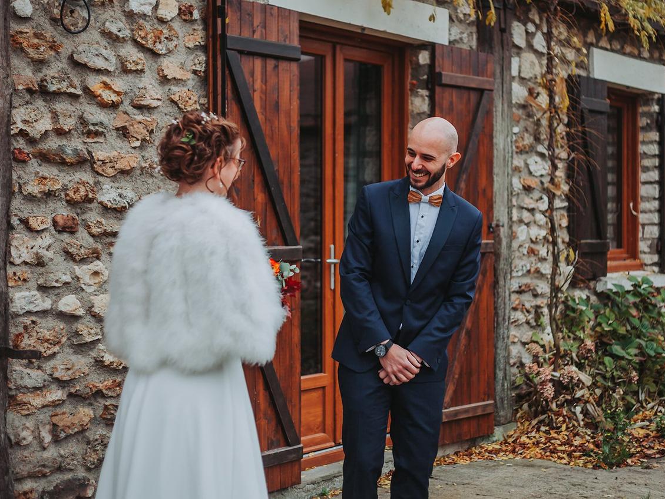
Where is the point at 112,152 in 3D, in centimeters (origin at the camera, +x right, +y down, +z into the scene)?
(-99, -44, 394)

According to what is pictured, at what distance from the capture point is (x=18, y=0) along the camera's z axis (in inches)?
141

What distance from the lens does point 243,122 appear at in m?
4.38

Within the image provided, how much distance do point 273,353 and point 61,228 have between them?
1485 millimetres

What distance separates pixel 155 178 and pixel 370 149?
1.88m

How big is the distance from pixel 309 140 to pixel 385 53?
83 cm

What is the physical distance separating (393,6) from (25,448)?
3265mm

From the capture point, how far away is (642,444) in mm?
5953

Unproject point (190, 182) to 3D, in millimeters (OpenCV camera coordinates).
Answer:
(-444, -208, 2723)

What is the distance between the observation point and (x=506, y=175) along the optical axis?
20.2 feet

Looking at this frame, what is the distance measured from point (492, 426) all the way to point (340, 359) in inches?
108

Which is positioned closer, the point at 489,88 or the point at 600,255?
the point at 489,88

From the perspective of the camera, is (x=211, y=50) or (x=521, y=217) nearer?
(x=211, y=50)

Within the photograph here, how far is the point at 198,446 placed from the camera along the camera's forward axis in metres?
2.65

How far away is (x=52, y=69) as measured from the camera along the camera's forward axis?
12.1ft

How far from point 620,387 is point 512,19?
9.36ft

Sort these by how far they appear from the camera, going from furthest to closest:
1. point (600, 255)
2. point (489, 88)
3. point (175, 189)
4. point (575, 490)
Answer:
point (600, 255) > point (489, 88) > point (575, 490) > point (175, 189)

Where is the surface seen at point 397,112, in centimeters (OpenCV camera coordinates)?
(42, -89, 565)

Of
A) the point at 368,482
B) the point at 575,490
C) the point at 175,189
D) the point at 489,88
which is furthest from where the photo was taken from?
the point at 489,88

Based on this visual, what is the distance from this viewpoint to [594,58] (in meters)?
7.21

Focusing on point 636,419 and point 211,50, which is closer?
point 211,50

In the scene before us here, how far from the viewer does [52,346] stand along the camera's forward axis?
12.1ft

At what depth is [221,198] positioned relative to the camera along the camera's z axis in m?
2.70
